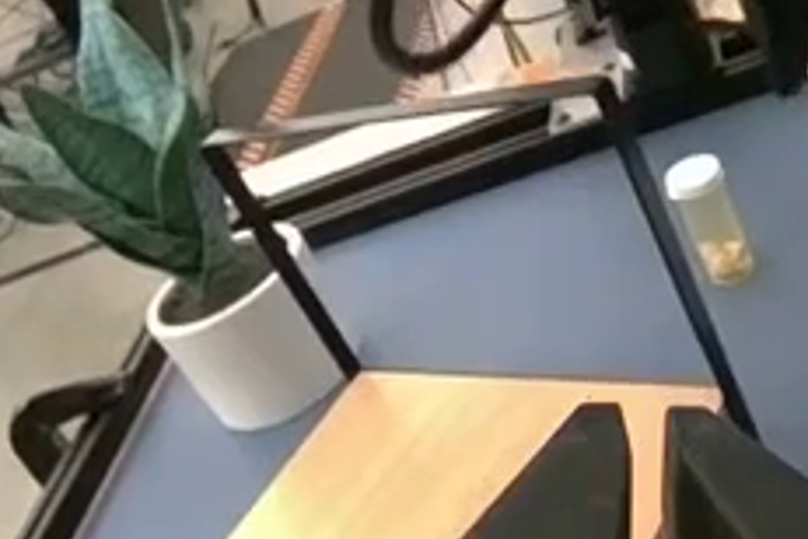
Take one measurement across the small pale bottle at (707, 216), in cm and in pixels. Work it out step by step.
Physical size ≈ 6.9 cm
Edge pixels: (686, 158), (733, 286)
Size in the image = √((733 − 686)² + (286 − 158)²) = 136 px
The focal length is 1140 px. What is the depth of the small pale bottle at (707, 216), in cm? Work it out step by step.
Depth = focal length × physical size ÷ size in the image = 1140 × 6.9 ÷ 136 = 57.8 cm
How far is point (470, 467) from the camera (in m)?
0.453
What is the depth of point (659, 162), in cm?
67.9
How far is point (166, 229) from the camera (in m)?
0.579
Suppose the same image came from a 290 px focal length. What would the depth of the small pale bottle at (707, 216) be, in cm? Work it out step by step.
Depth = focal length × physical size ÷ size in the image = 290 × 6.9 ÷ 136 = 14.7 cm
